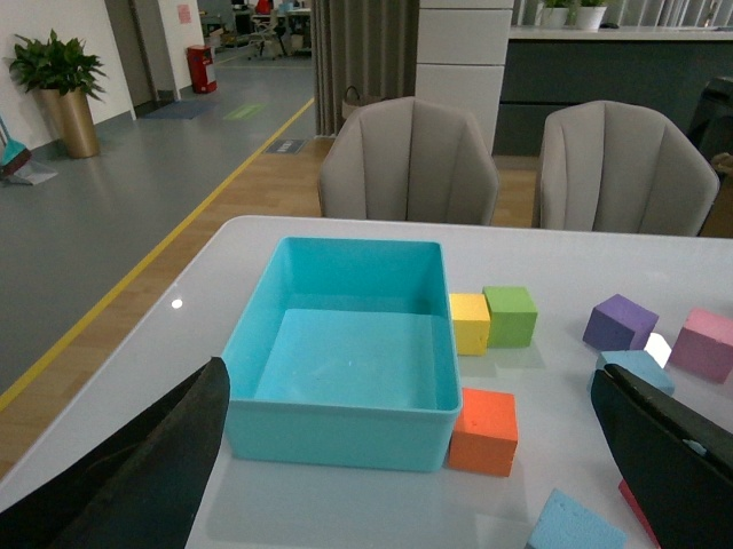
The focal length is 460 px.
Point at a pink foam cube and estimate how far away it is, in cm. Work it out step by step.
Location: (703, 345)
Opposite edges: (696, 373), (719, 315)
Size in pixels = √((719 − 696)² + (373 − 315)²) = 62 px
Real size ≈ 7.9 cm
Distance from the camera = focal length × real size / size in pixels = 460 × 7.9 / 62 = 58.6 cm
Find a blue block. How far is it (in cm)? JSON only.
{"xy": [639, 363], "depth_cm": 50.5}
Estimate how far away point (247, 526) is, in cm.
41.9
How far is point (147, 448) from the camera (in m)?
0.070
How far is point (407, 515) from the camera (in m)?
0.427
